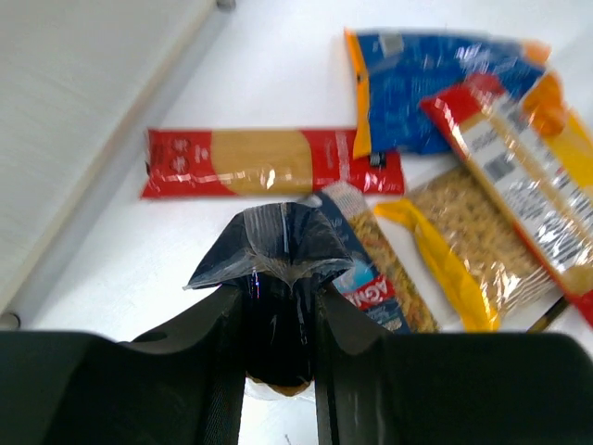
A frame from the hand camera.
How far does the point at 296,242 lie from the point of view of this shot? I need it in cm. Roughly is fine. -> 13 centimeters.
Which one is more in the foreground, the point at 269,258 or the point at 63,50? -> The point at 269,258.
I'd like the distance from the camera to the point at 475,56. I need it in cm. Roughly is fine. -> 40 centimeters.
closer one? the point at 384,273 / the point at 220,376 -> The point at 220,376.
